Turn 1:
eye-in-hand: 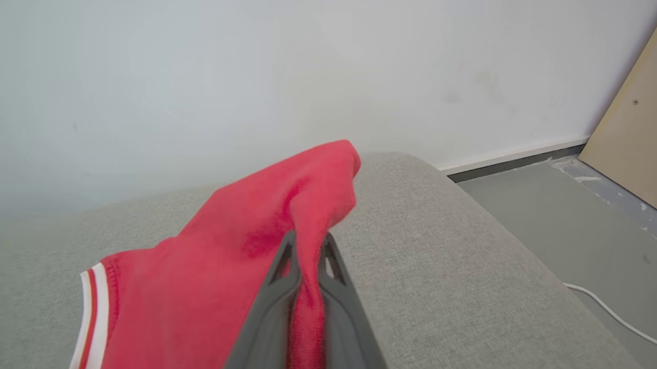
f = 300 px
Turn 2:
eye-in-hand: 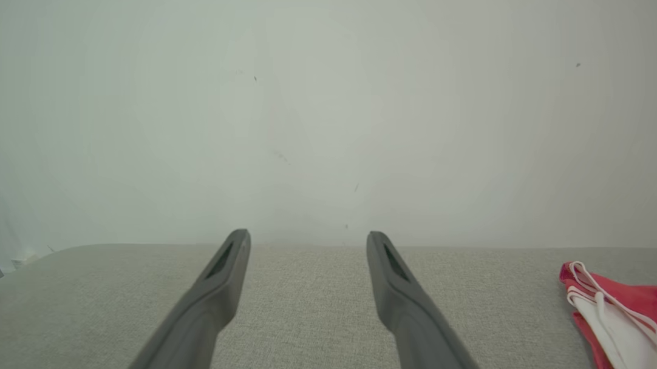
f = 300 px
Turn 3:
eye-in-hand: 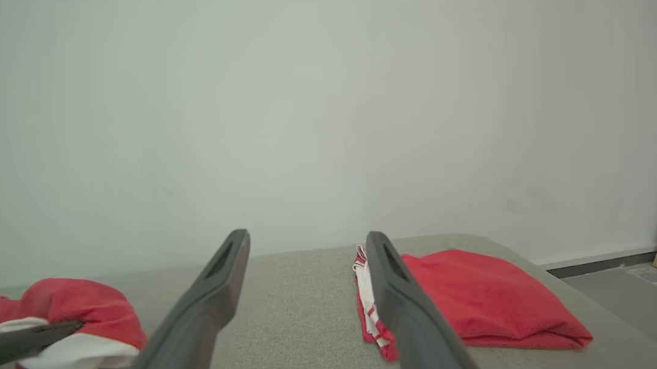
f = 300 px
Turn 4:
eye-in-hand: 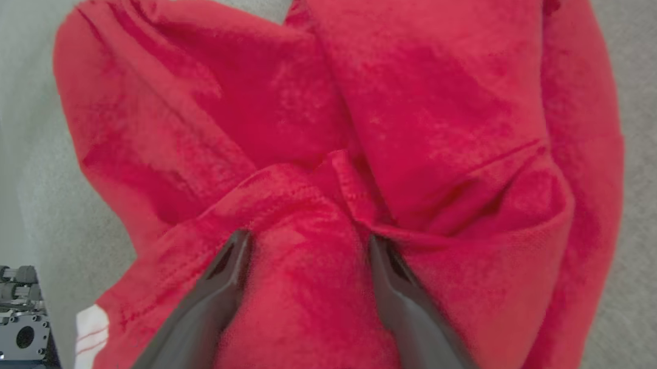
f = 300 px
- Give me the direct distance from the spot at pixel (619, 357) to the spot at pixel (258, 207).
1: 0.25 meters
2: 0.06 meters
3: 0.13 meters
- 3
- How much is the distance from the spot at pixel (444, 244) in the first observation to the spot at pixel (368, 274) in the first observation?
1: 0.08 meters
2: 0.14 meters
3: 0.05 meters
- 1
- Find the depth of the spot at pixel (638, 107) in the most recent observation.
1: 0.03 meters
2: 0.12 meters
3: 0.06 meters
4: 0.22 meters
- 2
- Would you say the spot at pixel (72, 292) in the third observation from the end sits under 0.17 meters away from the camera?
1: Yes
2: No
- 2
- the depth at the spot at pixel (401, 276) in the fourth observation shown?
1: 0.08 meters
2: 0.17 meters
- 1
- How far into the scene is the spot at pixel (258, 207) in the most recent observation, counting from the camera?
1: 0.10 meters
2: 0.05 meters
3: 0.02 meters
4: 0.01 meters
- 1
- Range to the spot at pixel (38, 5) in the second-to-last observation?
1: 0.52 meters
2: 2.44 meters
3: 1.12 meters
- 1
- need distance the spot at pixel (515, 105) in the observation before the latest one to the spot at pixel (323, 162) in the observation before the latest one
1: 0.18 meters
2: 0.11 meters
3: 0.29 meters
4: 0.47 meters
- 4
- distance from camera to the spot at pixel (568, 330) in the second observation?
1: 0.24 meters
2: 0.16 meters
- 1
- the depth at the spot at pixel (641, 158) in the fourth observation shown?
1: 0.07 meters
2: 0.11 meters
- 2
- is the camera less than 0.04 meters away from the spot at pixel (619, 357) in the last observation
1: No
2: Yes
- 1
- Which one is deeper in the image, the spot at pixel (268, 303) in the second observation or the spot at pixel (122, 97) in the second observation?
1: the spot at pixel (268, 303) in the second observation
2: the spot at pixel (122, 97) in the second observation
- 2
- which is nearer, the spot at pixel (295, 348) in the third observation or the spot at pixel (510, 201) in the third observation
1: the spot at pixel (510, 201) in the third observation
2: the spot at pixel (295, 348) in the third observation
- 2
